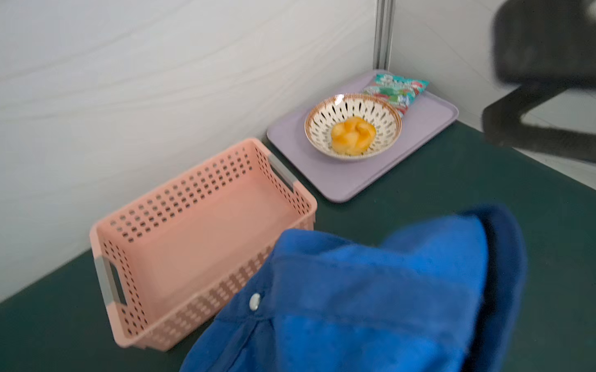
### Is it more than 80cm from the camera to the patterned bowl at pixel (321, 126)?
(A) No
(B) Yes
(A)

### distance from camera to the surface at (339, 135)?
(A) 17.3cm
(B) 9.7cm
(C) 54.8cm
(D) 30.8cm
(C)

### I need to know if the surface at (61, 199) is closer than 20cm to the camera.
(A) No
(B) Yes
(A)

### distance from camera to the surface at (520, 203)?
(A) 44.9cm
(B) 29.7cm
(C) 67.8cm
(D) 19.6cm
(A)

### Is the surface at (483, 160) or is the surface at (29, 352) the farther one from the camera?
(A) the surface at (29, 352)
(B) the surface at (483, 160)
(B)

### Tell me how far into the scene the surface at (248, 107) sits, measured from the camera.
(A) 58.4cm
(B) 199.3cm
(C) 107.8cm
(A)

